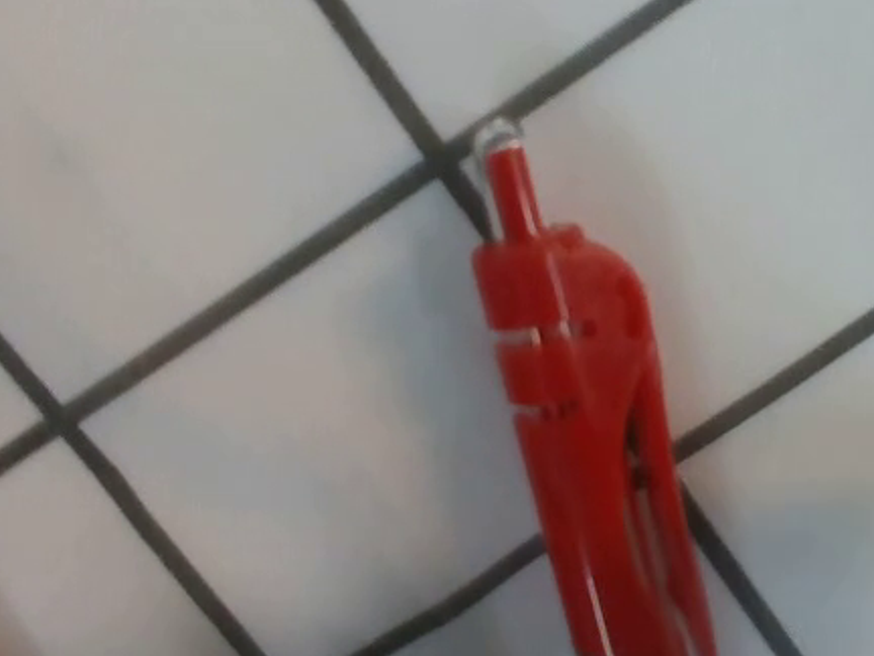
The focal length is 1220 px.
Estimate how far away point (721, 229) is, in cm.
12.7
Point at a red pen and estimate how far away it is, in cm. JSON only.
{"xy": [565, 304], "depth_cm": 11.7}
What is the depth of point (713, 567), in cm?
13.3
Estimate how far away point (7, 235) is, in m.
0.123
